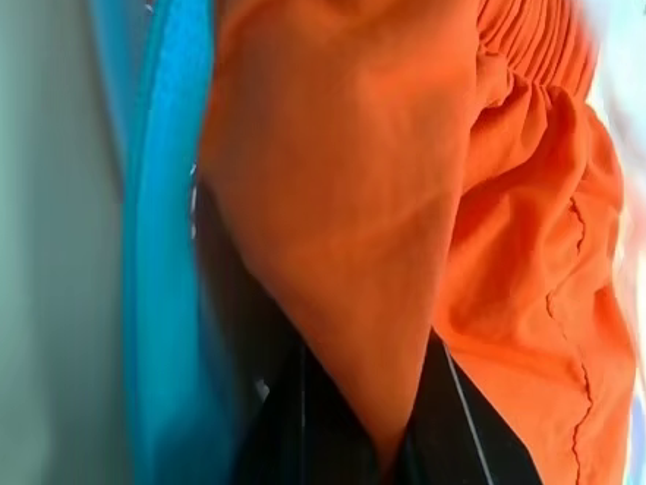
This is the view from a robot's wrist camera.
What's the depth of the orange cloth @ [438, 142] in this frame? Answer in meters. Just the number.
0.070

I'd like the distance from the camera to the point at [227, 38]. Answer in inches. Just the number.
2.9

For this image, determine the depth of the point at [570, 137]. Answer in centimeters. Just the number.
14.1

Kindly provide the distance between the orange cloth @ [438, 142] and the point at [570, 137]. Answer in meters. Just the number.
0.085

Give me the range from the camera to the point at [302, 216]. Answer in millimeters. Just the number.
66

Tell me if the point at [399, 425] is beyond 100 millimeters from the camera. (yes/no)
no

